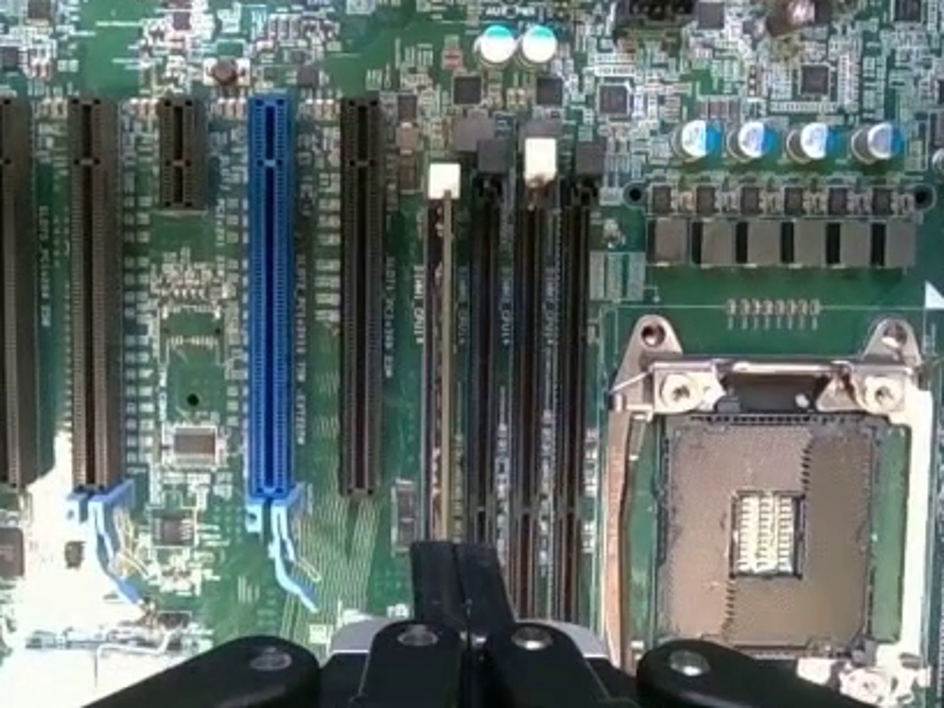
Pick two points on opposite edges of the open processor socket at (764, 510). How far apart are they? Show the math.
True size ~ 7.6 cm
Opposite edges: (608, 508), (930, 513)
Size in the image = sqrt((930 - 608)**2 + (513 - 508)**2) = 322 px
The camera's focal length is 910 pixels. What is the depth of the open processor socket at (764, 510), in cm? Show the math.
Depth = focal length * true size / size in the image = 910 * 7.6 / 322 = 21.5 cm
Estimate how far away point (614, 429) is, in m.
0.21
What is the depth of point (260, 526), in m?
0.21
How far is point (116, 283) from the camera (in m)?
0.21
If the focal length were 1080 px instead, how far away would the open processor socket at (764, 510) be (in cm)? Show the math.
Depth = focal length * true size / size in the image = 1080 * 7.6 / 322 = 25.5 cm
